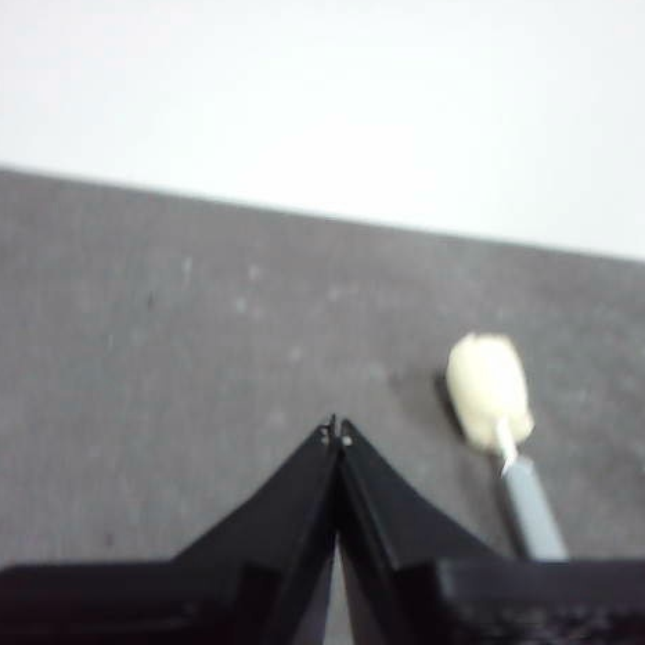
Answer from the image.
Measured at the fingertips, my distance to the grey handle is 10.8 inches.
